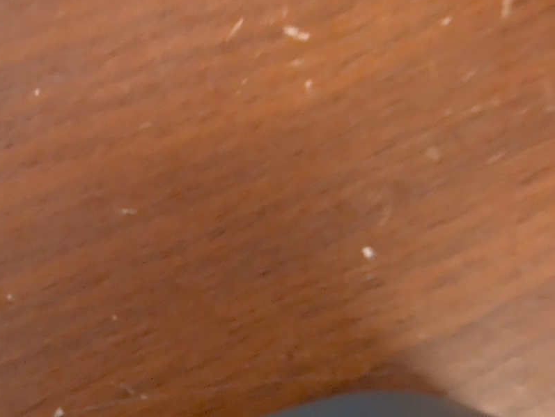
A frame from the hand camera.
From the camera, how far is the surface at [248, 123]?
Maybe 9.6 centimetres.
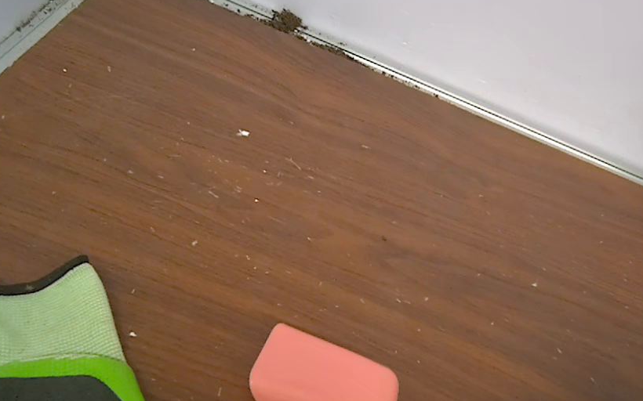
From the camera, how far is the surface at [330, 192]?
Maybe 40.1 centimetres.
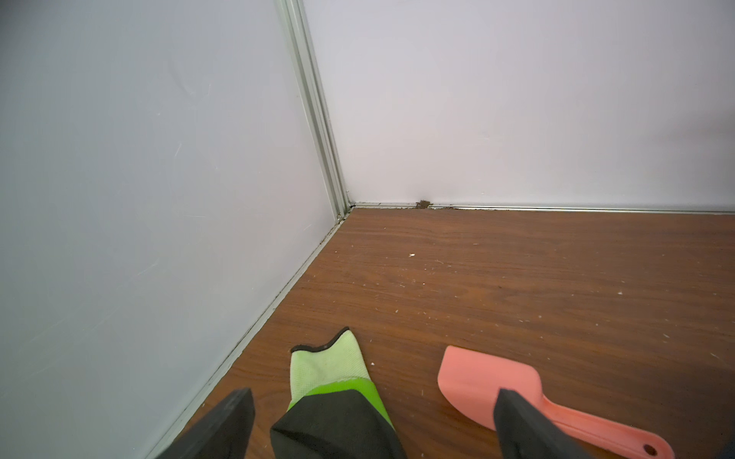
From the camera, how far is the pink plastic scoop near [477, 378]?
Maybe 21.1 centimetres.
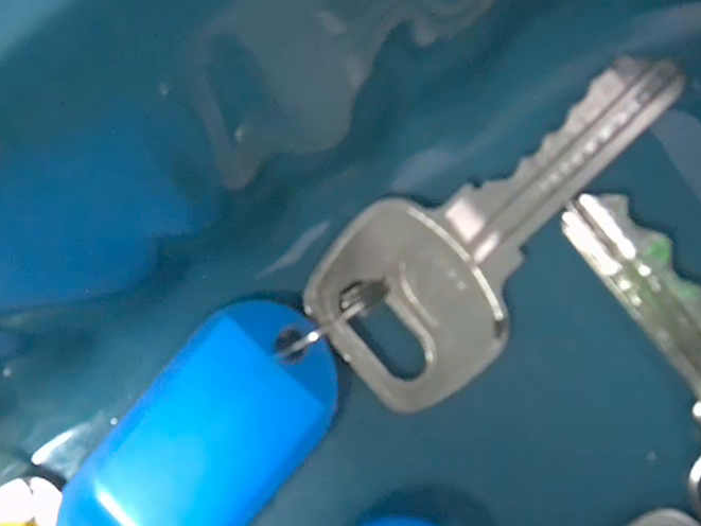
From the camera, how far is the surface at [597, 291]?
Maybe 10.1 centimetres.
